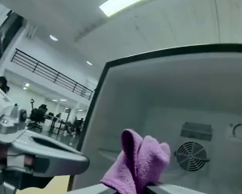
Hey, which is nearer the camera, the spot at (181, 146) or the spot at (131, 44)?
The spot at (181, 146).
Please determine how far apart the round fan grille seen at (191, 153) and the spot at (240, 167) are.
Approximately 13.4 centimetres.
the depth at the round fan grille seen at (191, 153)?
Approximately 25.3 centimetres.
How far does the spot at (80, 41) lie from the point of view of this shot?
Approximately 268.1 centimetres.
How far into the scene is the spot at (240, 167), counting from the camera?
Approximately 16.2 centimetres.
